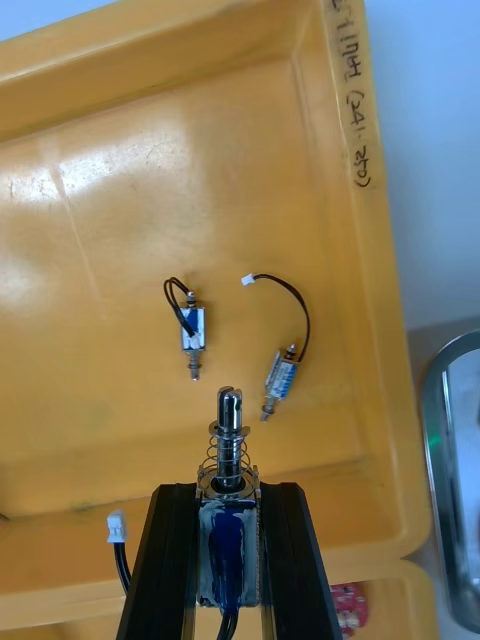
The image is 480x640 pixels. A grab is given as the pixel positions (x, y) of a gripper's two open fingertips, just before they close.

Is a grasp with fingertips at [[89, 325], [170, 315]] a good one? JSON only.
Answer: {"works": false, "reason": "misses"}

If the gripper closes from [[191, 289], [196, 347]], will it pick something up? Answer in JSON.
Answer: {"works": false, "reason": "slips"}

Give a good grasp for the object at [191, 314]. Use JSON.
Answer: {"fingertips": [[165, 334], [225, 319]]}

